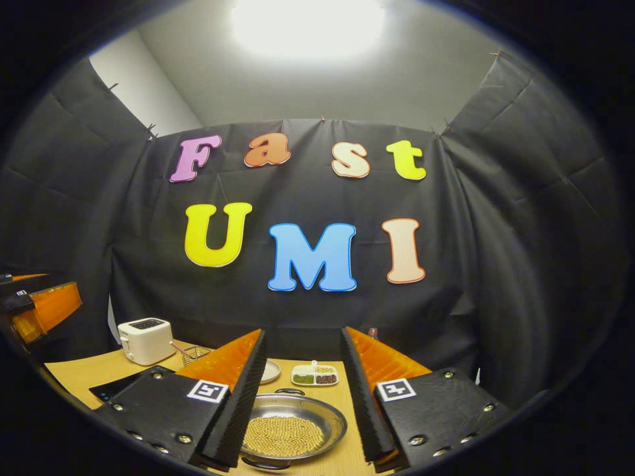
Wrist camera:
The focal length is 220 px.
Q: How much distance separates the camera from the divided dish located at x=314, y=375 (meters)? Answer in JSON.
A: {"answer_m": 0.595}
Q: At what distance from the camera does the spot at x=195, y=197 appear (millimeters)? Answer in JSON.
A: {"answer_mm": 883}
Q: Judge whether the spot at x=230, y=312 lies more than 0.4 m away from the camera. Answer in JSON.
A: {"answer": true}
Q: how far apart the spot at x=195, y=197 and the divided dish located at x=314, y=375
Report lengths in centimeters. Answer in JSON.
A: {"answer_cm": 100.2}
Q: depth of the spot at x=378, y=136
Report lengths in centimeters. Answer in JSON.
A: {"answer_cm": 106.9}
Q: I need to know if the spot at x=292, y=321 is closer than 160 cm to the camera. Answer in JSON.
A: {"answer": true}
